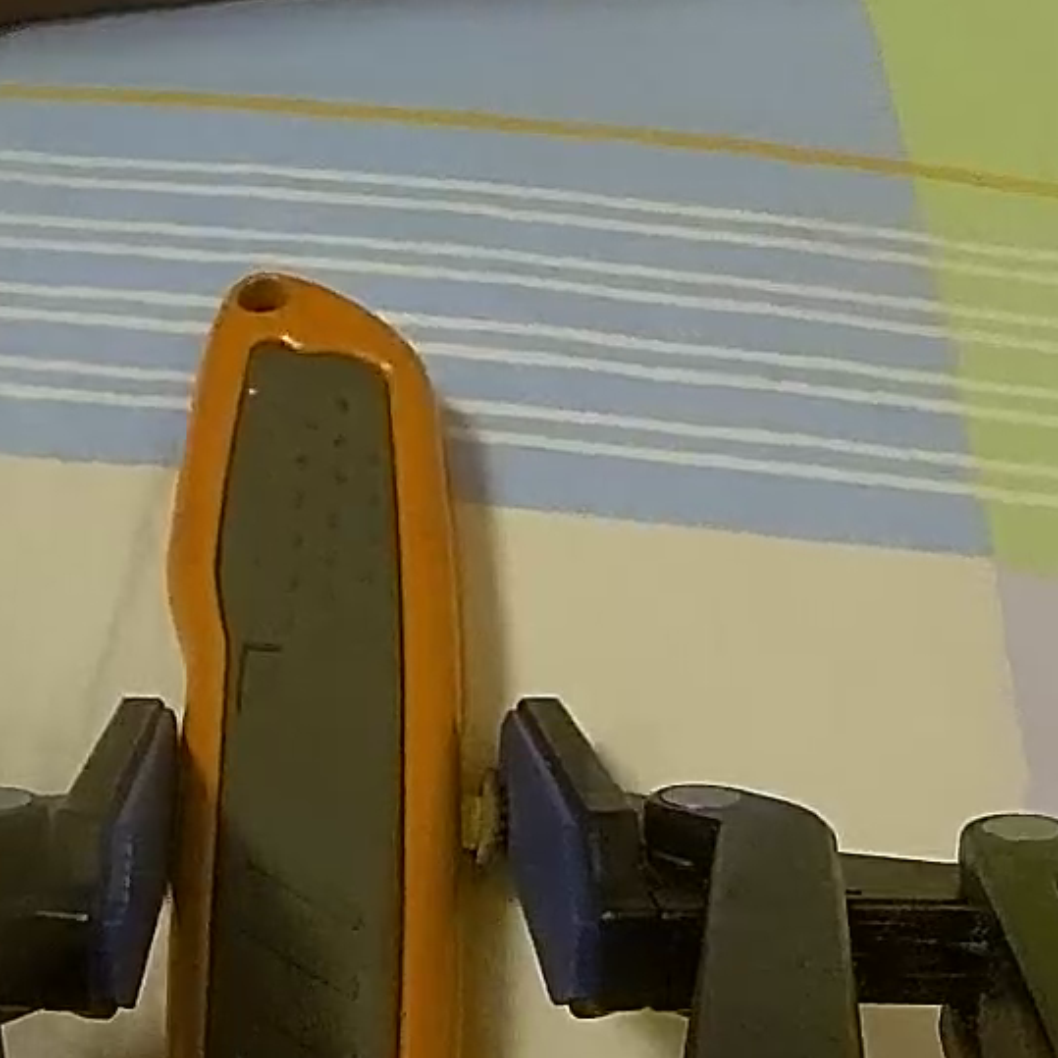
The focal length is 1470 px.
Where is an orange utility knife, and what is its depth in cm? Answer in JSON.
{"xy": [317, 970], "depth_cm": 12.3}
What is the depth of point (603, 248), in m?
0.224
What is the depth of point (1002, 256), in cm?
22.1
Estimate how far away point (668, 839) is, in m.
0.100
